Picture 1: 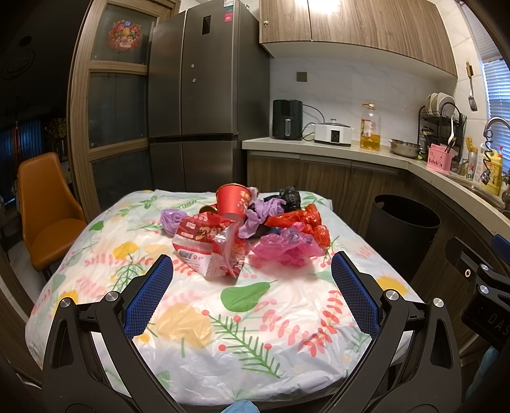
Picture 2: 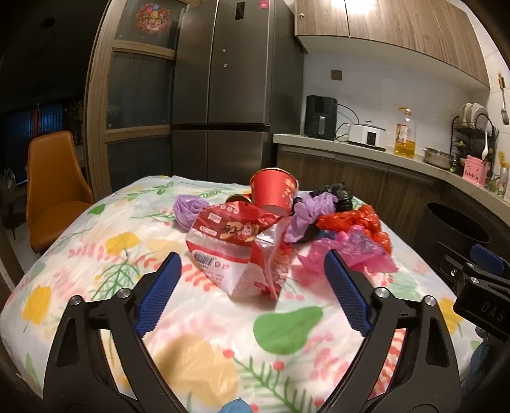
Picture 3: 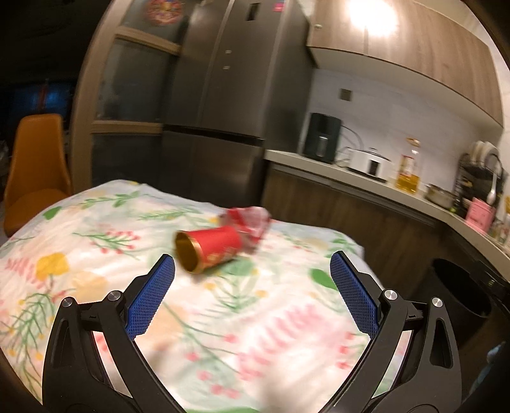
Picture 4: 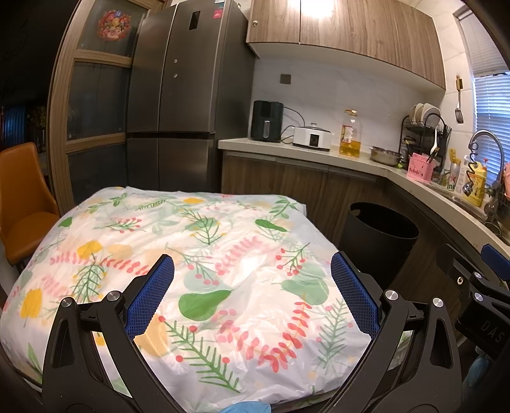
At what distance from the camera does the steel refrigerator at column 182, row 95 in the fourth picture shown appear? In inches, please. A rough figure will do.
36 inches.

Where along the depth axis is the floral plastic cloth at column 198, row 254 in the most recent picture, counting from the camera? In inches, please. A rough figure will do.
14 inches.

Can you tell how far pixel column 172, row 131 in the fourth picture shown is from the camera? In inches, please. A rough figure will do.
39 inches.

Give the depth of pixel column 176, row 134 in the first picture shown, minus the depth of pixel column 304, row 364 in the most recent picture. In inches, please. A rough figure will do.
36 inches.

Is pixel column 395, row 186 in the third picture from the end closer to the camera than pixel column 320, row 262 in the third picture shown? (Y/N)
N.

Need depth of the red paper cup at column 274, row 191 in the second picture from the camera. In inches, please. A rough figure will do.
11 inches.

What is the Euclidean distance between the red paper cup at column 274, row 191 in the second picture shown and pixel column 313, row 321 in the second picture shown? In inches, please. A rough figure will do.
7 inches.

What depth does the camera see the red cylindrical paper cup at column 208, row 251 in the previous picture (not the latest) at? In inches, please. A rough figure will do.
9 inches.

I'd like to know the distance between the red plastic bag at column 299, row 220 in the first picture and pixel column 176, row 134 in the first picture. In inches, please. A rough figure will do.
40 inches.

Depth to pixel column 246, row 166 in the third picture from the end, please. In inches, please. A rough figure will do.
40 inches.

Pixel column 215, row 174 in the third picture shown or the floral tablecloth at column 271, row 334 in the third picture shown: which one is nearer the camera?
The floral tablecloth at column 271, row 334 in the third picture shown.

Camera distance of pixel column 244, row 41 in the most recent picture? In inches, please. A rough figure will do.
40 inches.

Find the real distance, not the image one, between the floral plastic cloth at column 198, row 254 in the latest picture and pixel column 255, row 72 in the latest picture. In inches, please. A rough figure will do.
62 inches.

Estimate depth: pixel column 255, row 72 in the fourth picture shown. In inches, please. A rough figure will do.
54 inches.

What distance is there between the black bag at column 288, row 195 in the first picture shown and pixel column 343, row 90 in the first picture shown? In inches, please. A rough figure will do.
52 inches.

